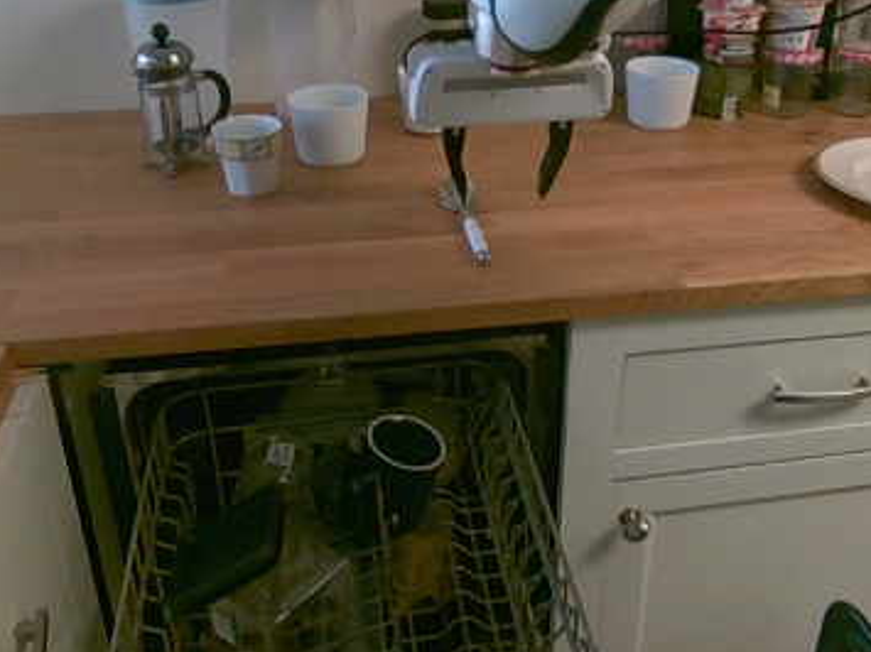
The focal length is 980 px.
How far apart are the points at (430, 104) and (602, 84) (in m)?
0.168
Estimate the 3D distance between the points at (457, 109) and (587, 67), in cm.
13.1
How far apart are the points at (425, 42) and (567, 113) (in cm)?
16.1
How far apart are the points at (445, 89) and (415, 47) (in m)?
0.049
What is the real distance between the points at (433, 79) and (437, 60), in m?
0.020
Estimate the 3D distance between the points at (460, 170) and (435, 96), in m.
0.095
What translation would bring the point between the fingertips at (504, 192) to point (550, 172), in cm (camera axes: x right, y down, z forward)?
4.7, -2.0, -2.1
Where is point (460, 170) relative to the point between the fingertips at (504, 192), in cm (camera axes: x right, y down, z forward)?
-4.7, -2.2, -3.7
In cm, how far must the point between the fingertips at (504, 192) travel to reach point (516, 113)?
10.8
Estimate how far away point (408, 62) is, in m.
0.937
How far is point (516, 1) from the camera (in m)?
0.757
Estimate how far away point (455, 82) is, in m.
0.942
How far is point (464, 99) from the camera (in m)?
0.952
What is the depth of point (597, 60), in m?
0.937
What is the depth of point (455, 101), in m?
0.952
